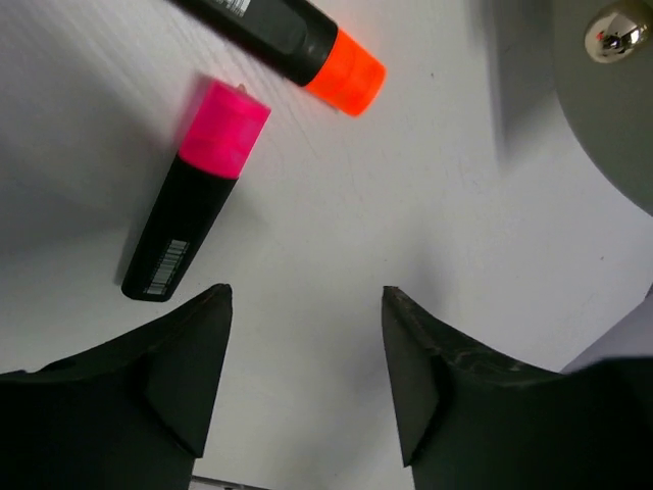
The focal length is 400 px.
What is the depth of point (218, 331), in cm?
13.3
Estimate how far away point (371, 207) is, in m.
0.242
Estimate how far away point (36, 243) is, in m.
0.159
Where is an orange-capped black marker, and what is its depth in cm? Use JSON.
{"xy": [287, 33], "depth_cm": 14.4}
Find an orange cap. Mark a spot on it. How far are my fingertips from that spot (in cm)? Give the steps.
Where the fingertips would meet: at (304, 294), depth ≈ 14.9 cm
Orange cap: at (350, 79), depth ≈ 16.6 cm
Forward = object depth − fingertip depth = 16.6 − 14.9 = 1.7 cm
Right of the fingertips ≈ 1.9 cm
Down from the fingertips ≈ -8.8 cm
Total distance = √(forward² + right² + down²) = √(1.7² + 1.9² + (-8.8)²) = 9.2 cm
